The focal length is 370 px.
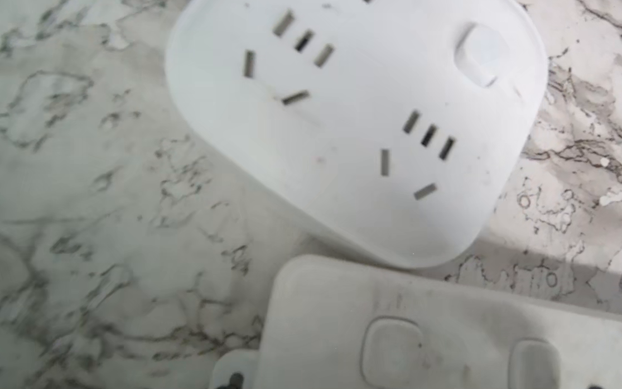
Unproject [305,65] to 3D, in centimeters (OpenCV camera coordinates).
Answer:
(0.0, -3.2, 10.2)

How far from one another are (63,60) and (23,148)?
25mm

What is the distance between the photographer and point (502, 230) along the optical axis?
0.414 feet

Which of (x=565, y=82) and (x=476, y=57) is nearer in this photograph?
(x=476, y=57)

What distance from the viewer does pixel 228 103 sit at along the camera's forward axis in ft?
0.339

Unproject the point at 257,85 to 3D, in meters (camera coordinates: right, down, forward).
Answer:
(-0.012, -0.026, 0.102)

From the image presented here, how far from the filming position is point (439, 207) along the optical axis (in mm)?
100

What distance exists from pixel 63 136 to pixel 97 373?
0.198 ft

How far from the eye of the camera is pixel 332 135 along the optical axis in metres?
0.102

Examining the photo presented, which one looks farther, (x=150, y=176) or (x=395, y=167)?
(x=150, y=176)

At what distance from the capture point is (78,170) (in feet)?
0.399

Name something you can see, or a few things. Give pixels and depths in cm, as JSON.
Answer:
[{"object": "white square socket block", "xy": [355, 83], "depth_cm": 10.2}]

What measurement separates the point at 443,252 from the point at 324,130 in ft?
0.149

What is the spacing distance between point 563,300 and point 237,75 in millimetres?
132

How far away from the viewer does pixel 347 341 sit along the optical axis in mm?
86

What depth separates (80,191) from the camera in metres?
0.121

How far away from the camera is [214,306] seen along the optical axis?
11.8 cm

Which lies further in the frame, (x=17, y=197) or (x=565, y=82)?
(x=565, y=82)
